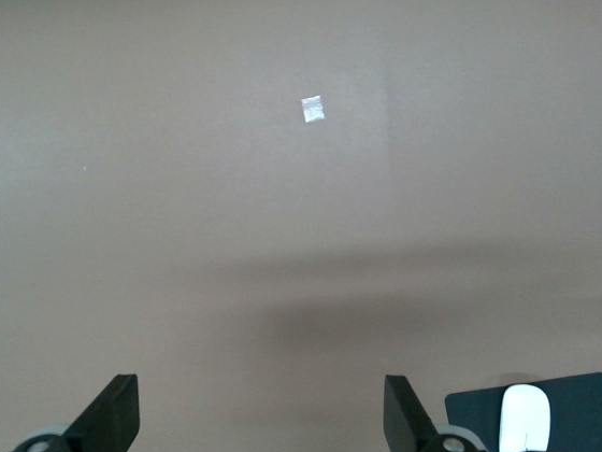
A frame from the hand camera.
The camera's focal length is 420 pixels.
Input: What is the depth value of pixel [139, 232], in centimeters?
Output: Around 57.9 centimeters.
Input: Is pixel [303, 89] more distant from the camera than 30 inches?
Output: no
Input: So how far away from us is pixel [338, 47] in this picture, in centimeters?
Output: Close to 52.1 centimeters.
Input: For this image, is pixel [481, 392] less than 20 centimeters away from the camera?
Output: no
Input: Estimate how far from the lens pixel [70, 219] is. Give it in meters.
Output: 0.586 meters from the camera.
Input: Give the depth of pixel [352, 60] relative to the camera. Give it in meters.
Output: Roughly 0.522 meters.
